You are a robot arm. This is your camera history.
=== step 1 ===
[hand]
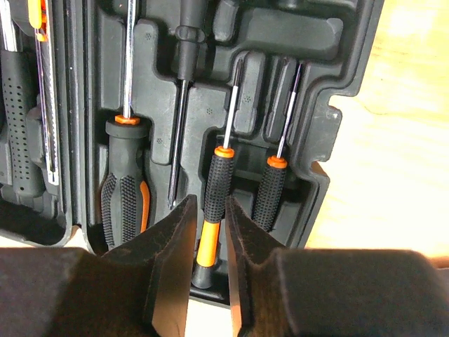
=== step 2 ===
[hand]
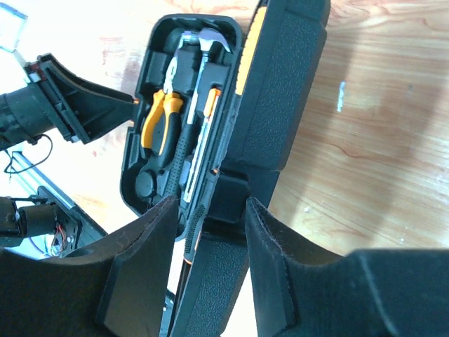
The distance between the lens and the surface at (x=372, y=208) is 224 millimeters.
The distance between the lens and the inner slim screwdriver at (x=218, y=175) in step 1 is 155 millimeters.
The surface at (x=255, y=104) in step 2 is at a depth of 133 millimeters.
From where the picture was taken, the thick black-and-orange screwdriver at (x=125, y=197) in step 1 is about 170 millimeters away.
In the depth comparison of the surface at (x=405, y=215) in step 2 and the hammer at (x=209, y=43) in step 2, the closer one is the surface at (x=405, y=215) in step 2.
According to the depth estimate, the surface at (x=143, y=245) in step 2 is 85 millimeters from the camera.
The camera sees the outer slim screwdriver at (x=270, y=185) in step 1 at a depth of 153 millimeters.
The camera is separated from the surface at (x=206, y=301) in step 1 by 183 millimeters.
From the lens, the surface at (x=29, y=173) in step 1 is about 200 millimeters away.
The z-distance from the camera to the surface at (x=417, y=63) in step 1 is 142 millimeters.
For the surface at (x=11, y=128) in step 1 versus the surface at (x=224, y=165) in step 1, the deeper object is the surface at (x=11, y=128) in step 1.
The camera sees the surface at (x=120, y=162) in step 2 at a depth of 439 millimeters.
